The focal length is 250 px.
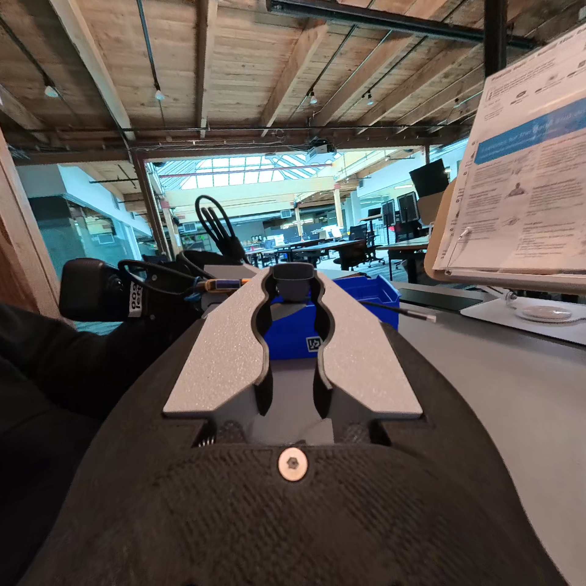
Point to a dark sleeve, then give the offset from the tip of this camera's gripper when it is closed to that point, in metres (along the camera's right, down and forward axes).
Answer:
[47, 364], offset (-0.337, 0.113, 0.184)

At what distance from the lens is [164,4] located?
2480mm

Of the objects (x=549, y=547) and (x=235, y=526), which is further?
(x=549, y=547)

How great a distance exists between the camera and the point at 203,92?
11.409 ft

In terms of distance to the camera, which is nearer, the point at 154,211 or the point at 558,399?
the point at 558,399

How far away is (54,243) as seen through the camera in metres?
4.430

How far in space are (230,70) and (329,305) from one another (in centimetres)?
479.4

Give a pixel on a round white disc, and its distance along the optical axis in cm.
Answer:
[545,314], 44.0 cm

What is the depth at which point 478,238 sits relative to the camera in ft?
1.470

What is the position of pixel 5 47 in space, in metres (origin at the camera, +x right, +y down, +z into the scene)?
(-3.076, -2.634, 2.635)

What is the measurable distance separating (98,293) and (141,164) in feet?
18.609

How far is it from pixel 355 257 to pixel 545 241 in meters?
3.827

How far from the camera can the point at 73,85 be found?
328.1cm

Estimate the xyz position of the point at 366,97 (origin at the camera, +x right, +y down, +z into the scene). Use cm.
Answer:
(148.5, -394.0, 495.5)

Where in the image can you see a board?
(523, 174)

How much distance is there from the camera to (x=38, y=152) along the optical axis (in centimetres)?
398.7

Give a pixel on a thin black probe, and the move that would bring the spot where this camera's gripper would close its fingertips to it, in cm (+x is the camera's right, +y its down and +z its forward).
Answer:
(412, 314), offset (20.2, 5.0, 26.5)

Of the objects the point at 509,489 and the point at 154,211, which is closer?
the point at 509,489

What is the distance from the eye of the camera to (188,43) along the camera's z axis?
2981mm

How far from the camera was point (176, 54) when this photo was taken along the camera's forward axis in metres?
3.114

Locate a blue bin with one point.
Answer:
(389, 315)

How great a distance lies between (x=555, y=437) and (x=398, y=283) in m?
0.706
